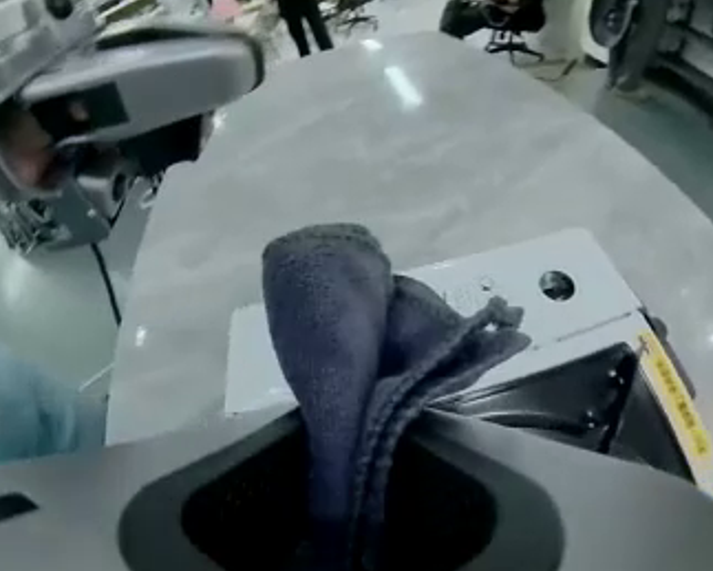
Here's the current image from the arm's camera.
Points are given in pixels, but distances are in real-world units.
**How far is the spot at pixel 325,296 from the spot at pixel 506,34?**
Roughly 361.3 centimetres

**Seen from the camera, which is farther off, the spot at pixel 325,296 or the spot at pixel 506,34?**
The spot at pixel 506,34

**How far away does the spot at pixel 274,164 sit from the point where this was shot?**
Roughly 46.7 centimetres

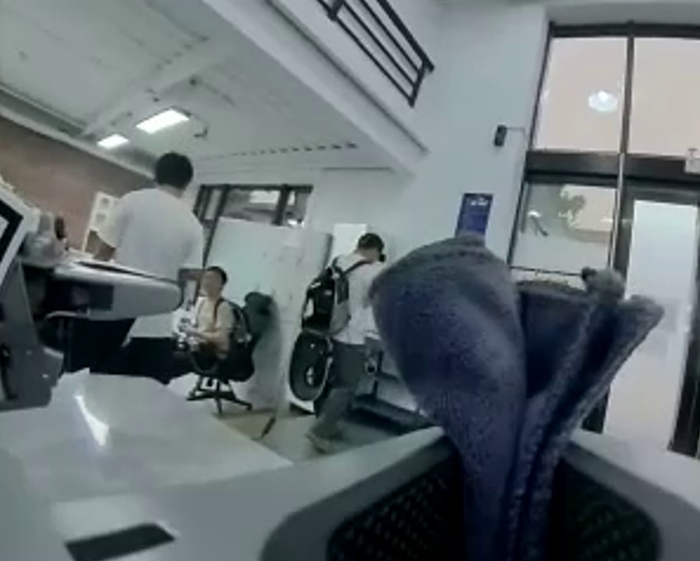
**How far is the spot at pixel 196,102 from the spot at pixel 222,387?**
Roughly 297.5 centimetres

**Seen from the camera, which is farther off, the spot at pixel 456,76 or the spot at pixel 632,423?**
The spot at pixel 456,76

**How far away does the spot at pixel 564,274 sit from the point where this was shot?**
Roughly 251.4 centimetres

